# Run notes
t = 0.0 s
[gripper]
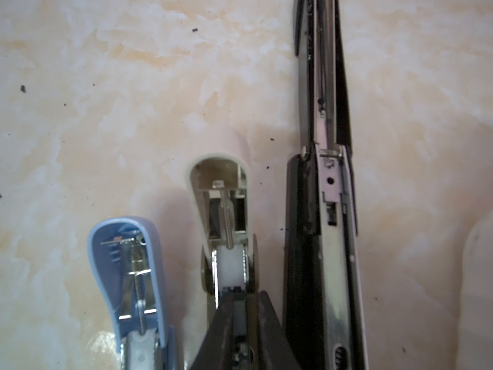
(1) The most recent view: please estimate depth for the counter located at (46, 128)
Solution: 14 centimetres.
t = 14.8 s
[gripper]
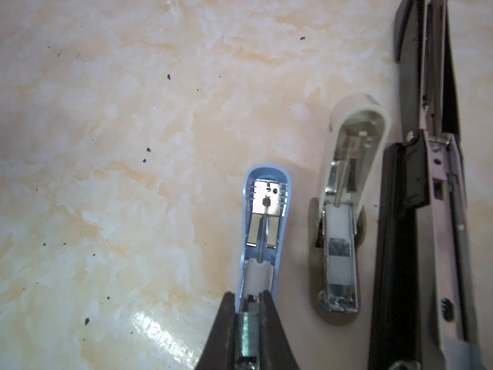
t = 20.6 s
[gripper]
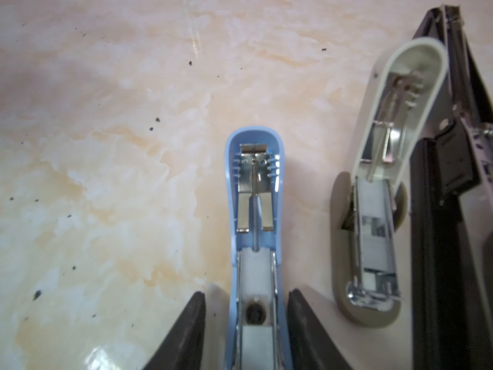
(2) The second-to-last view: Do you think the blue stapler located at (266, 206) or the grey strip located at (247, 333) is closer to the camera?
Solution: The grey strip.
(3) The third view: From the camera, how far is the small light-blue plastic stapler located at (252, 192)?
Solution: 11 centimetres.
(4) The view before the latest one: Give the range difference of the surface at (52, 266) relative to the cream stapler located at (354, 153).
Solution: 5 centimetres.
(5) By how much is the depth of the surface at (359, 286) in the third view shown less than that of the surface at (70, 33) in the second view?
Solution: 15 centimetres.
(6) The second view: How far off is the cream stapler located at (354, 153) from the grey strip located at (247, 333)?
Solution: 9 centimetres.
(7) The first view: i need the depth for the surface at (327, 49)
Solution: 12 centimetres.
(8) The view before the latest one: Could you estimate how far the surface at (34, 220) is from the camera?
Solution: 17 centimetres.
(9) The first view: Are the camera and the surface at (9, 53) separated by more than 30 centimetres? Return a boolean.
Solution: False
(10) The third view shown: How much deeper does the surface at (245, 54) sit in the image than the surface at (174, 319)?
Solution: 11 centimetres.
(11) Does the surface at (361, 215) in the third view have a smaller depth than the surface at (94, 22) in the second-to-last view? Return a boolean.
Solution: True
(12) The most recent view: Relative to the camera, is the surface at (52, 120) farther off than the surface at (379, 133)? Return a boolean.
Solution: True
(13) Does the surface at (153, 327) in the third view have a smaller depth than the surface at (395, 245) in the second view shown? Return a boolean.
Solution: True
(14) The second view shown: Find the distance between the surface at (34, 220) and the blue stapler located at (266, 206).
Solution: 19 centimetres.
